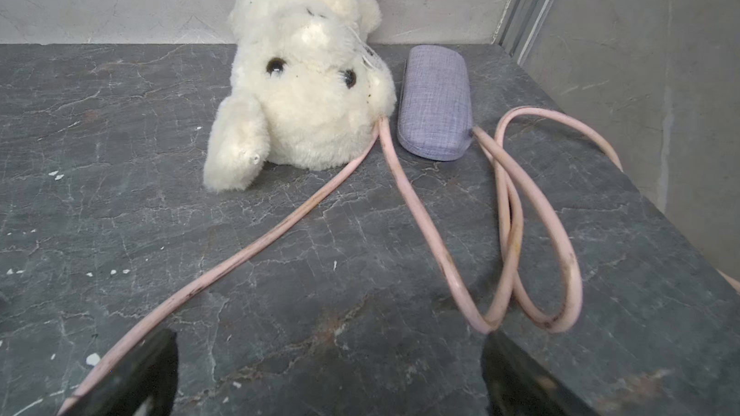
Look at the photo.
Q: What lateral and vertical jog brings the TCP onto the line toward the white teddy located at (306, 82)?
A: 2.0 cm left; 4.5 cm up
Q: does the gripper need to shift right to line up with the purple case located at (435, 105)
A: Yes
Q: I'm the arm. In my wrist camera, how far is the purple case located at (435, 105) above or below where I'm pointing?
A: 1.3 cm up
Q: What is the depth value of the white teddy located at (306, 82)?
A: Roughly 19.4 cm
